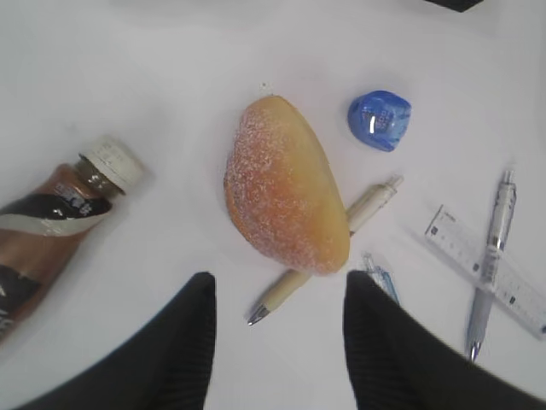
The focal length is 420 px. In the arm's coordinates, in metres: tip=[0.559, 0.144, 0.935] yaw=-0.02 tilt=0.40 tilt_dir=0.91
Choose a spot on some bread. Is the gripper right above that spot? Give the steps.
Bread: pixel (287, 184)
Where the gripper would land: (217, 228)
Offset right in the image ≈ 0.028 m
Offset up in the image ≈ 0.031 m
Image right, in the arm's axes = (cos(yaw), sin(yaw)) = (cos(-0.02), sin(-0.02)) = (1.000, -0.020)
Image up, in the arm's axes = (-sin(yaw), cos(yaw)) = (0.020, 1.000)
Move = offset right × image right + offset up × image up = 0.028 × (1.000, -0.020) + 0.031 × (0.020, 1.000) = (0.029, 0.030) m
Target = tip + move = (0.559, 0.144) + (0.029, 0.030) = (0.588, 0.174) m
Distance to move = √(0.029² + 0.030²) = 0.042 m
Lined up (within 0.02 m)? 0.042 ≥ 0.02, so no
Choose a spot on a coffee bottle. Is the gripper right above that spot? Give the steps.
Coffee bottle: pixel (51, 221)
Where the gripper would land: (217, 228)
Offset right in the image ≈ -0.087 m
Offset up in the image ≈ 0.011 m
Image right, in the arm's axes = (cos(yaw), sin(yaw)) = (cos(-0.02), sin(-0.02)) = (1.000, -0.020)
Image up, in the arm's axes = (-sin(yaw), cos(yaw)) = (0.020, 1.000)
Move = offset right × image right + offset up × image up = -0.087 × (1.000, -0.020) + 0.011 × (0.020, 1.000) = (-0.087, 0.013) m
Target = tip + move = (0.559, 0.144) + (-0.087, 0.013) = (0.472, 0.157) m
Distance to move = √((-0.087)² + 0.013²) = 0.088 m
Lined up (within 0.02 m)? 0.088 ≥ 0.02, so no
